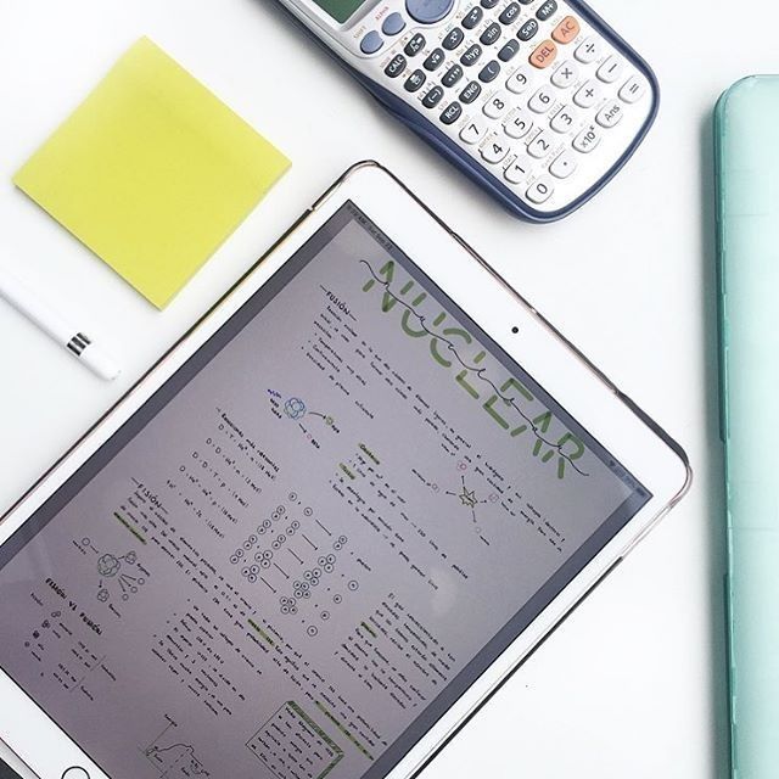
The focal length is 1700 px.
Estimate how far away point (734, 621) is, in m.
0.675
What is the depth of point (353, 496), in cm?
66.1
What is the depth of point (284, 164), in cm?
66.9
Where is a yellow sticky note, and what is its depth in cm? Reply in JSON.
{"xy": [152, 172], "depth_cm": 66.6}
